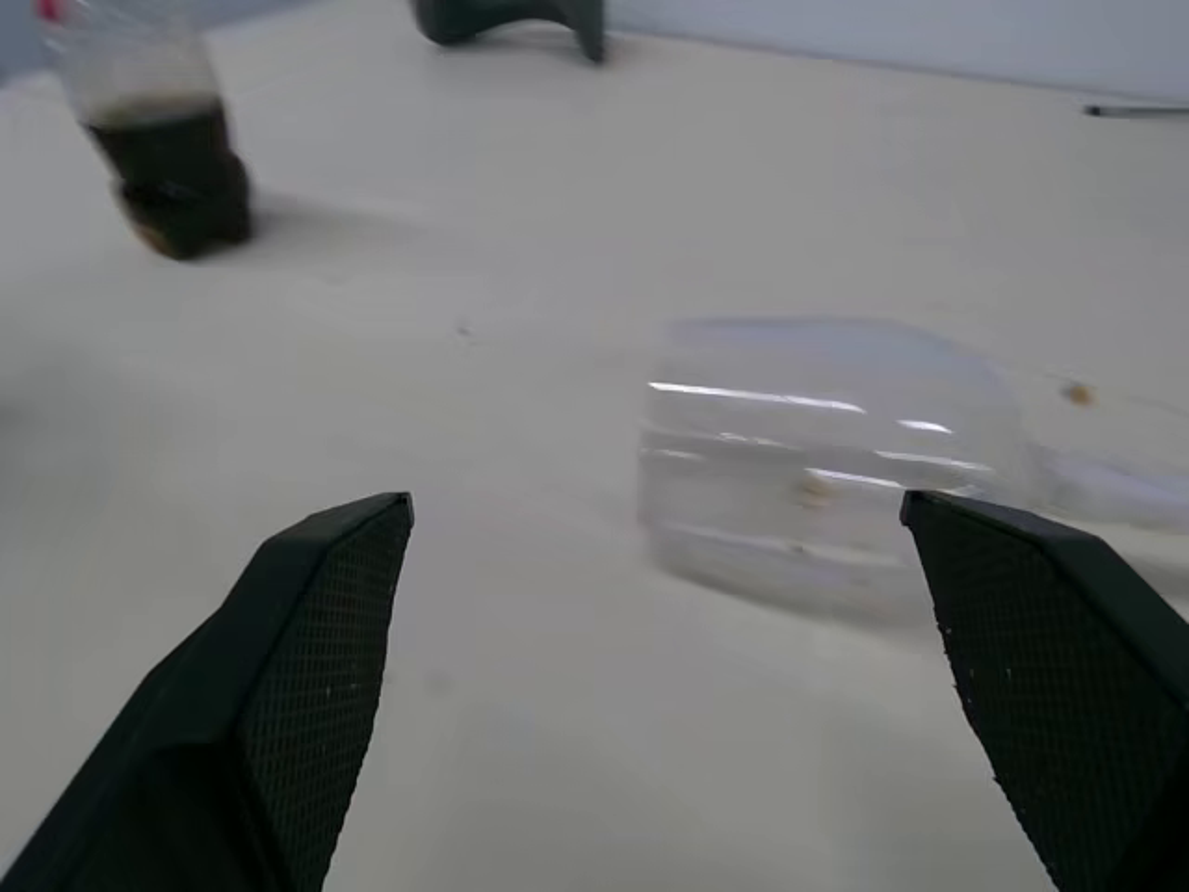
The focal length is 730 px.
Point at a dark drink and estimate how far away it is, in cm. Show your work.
Pixel: (179, 171)
Endpoints: (120, 193), (234, 152)
Apparent size = sqrt((234 - 120)**2 + (193 - 152)**2) = 121 px
Real size ~ 5.4 cm
Depth = focal length * real size / apparent size = 730 * 5.4 / 121 = 32.6 cm
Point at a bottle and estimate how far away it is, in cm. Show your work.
Pixel: (130, 56)
Endpoints: (93, 137), (219, 93)
Apparent size = sqrt((219 - 93)**2 + (137 - 93)**2) = 133 px
Real size ~ 5.9 cm
Depth = focal length * real size / apparent size = 730 * 5.9 / 133 = 32.4 cm
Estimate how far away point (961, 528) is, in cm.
8.8
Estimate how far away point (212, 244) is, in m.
0.365
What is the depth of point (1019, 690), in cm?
7.6
